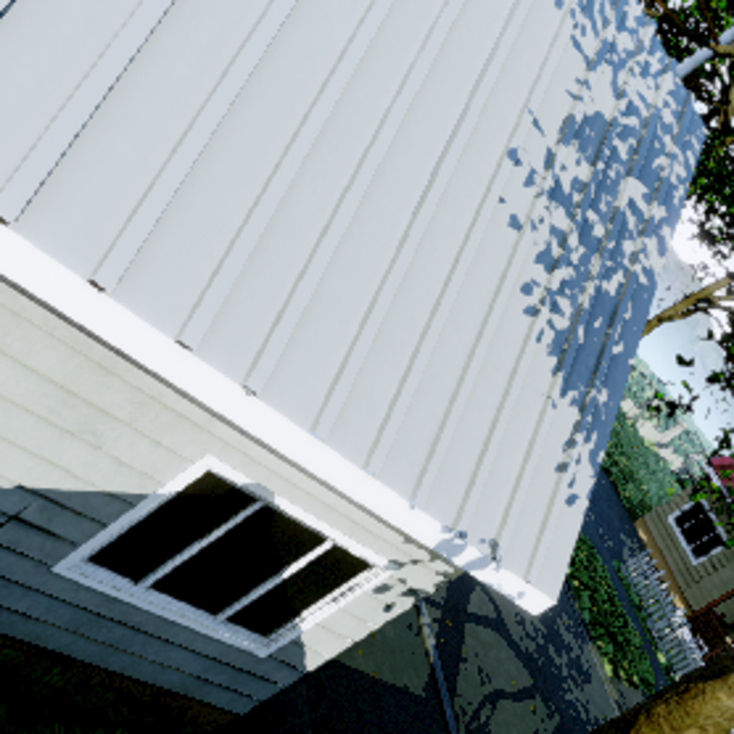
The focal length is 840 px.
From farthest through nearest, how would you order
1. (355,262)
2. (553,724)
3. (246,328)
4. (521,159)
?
(553,724)
(521,159)
(355,262)
(246,328)

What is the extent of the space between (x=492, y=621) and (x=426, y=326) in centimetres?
1035

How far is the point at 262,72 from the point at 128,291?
4.51 ft

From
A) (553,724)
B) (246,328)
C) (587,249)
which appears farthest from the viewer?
(553,724)

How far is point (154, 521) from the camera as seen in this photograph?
5.83m

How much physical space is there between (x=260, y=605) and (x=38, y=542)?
177 centimetres

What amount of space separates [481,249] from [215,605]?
331 centimetres

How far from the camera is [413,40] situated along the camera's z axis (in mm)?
5148

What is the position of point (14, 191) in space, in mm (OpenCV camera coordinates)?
(-1419, -733, 3595)

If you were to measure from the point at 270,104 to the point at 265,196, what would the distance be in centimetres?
51

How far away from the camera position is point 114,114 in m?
3.90

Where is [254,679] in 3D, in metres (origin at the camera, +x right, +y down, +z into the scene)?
(-0.88, 2.54, 7.29)

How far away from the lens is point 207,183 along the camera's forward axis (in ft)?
13.9

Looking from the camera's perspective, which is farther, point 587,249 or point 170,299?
point 587,249

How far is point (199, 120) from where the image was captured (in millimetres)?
4133

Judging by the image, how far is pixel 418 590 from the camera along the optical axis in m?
6.87

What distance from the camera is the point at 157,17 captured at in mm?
3954

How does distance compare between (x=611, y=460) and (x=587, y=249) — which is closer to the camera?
(x=587, y=249)

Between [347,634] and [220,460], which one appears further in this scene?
[347,634]

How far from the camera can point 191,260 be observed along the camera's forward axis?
4211 millimetres

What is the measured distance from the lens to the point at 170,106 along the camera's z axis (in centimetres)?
408

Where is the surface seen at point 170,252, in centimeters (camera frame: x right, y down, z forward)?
(-92, -56, 413)

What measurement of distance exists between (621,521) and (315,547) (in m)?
22.8
